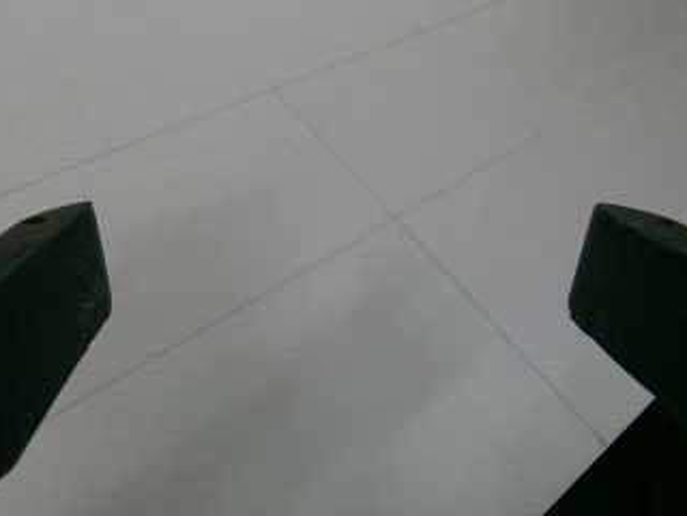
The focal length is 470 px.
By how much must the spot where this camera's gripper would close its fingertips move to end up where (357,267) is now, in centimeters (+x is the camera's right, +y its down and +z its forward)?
(0.8, 0.8, 7.4)

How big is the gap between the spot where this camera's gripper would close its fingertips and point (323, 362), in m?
0.066

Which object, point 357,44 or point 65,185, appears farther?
point 357,44

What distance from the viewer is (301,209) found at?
7.56 inches

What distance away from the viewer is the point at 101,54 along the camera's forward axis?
0.732 feet

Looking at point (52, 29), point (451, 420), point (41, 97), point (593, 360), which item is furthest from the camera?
point (52, 29)

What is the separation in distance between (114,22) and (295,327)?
19.6 centimetres

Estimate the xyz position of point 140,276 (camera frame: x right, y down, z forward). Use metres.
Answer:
(-0.074, 0.007, 0.166)

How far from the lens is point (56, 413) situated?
5.42 inches

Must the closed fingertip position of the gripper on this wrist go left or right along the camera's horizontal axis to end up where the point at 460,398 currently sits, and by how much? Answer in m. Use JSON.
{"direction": "right", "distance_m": 0.043}

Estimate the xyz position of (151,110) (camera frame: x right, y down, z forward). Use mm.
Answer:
(-89, -68, 208)

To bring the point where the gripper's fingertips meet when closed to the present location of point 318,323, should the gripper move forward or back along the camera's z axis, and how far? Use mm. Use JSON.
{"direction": "forward", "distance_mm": 59}

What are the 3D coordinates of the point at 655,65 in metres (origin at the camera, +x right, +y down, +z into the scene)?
(0.181, -0.112, 0.283)

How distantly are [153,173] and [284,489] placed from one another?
5.22 inches

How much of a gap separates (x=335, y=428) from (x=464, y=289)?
7.4 cm

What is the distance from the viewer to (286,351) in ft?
0.525

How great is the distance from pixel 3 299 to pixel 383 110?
199 millimetres

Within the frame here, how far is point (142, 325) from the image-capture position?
0.156 m

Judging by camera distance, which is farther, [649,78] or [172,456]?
[649,78]

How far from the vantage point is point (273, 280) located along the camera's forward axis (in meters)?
0.173

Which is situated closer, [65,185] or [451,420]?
[451,420]

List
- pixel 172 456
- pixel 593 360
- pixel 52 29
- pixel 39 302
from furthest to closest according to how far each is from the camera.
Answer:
pixel 52 29
pixel 593 360
pixel 172 456
pixel 39 302

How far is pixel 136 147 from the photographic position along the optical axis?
19.6cm

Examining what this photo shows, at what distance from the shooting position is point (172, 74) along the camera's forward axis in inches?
8.79

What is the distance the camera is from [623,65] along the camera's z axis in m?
0.279

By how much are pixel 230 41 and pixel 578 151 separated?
184 mm

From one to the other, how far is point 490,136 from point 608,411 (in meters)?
0.130
